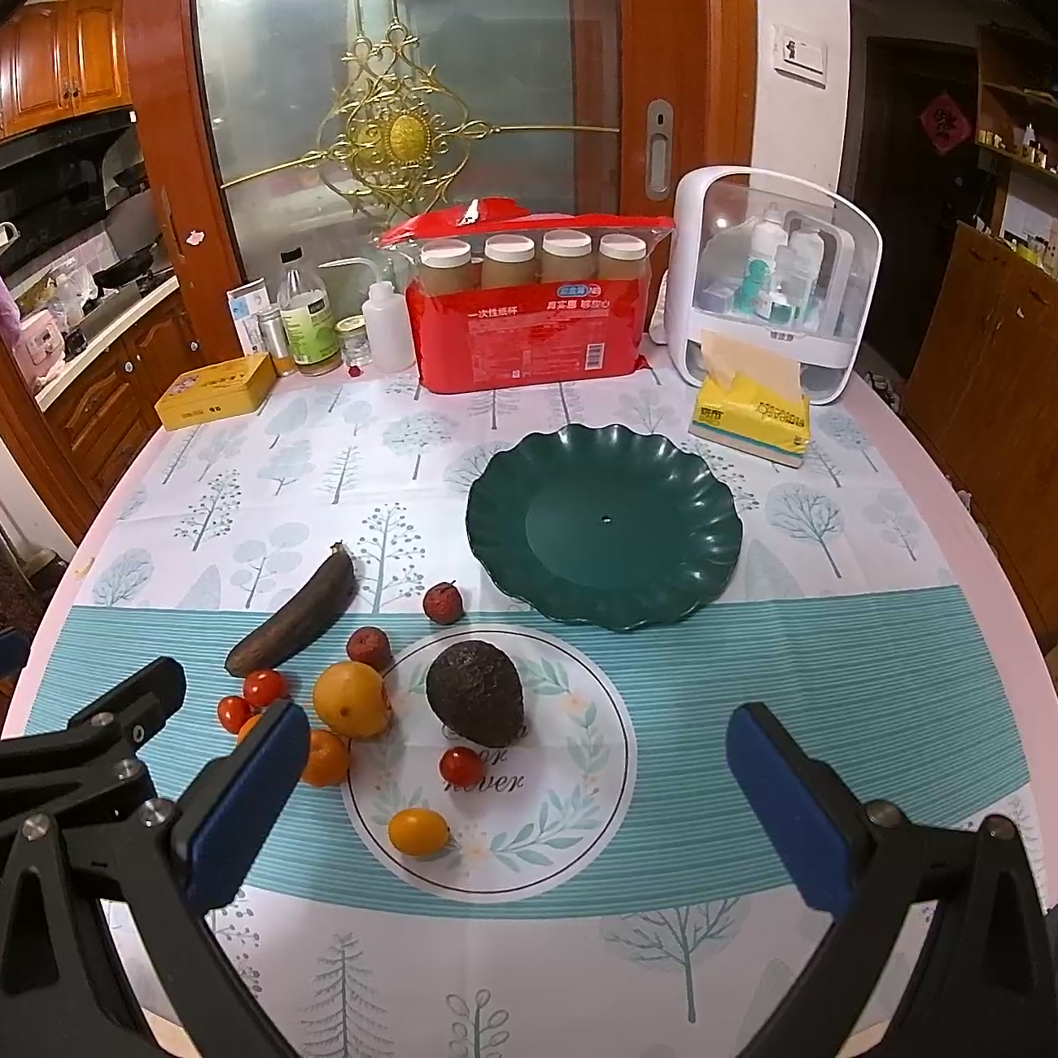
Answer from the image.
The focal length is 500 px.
1. Smaller in real life: the dark avocado or the green leaf-shaped plate at x=608, y=526?
the dark avocado
2. i need to know: does the printed circle go farther from the camera or closer to the camera when it's moved to the green leaf-shaped plate at x=608, y=526?
farther
3. To get the printed circle to the green leaf-shaped plate at x=608, y=526, which way does it have to go in the frame: down or up?
up
4. If someone dragged the green leaf-shaped plate at x=608, y=526 to the cherry tomato at x=459, y=766, would that drag bring the object closer to the camera or farther from it?
closer
5. Does the green leaf-shaped plate at x=608, y=526 need to move down or up in the image so that it reaches the cherry tomato at x=459, y=766?
down
